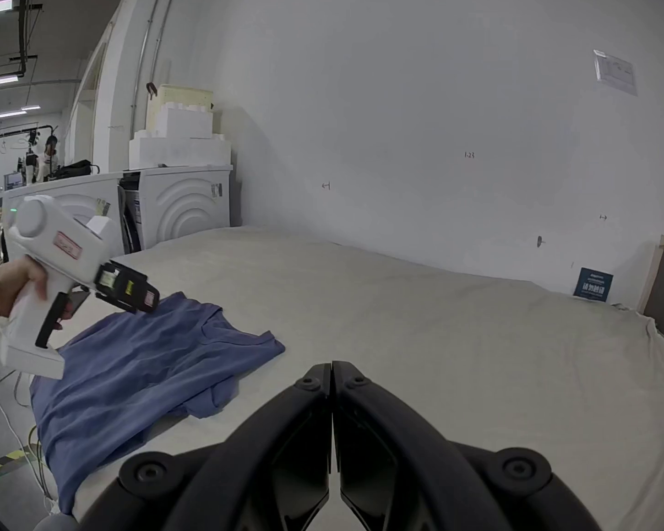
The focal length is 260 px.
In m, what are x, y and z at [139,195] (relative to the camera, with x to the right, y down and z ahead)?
(-0.871, -0.303, 0.939)

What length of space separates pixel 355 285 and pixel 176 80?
7.174ft

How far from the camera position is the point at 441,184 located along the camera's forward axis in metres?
0.957

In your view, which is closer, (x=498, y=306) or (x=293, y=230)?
(x=498, y=306)

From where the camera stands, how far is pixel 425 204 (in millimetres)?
1014

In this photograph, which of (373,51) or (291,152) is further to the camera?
(291,152)

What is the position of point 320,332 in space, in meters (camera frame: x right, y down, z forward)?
(-0.023, 0.138, 0.527)

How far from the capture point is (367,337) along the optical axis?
519 millimetres

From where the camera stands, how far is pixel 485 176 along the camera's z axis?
0.856 meters

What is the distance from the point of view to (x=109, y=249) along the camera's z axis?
862 millimetres

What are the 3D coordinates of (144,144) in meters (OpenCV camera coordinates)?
(-0.873, -0.545, 0.910)

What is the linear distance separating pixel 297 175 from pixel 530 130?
1.107 metres

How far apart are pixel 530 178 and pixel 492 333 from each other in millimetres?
659

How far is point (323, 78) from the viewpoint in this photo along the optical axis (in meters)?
1.070

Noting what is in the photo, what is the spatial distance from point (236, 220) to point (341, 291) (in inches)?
46.28

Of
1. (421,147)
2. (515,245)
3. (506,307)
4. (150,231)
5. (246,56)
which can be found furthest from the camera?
(246,56)

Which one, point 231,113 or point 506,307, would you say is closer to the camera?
point 506,307

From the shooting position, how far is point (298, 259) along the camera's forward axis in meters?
0.924

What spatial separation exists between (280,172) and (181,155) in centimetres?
54.9

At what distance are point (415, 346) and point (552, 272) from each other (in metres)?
0.783

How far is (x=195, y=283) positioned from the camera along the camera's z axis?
0.686 meters

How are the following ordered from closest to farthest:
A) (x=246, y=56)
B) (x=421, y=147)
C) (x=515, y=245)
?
(x=515, y=245)
(x=421, y=147)
(x=246, y=56)

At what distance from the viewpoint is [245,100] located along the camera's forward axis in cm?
134.6
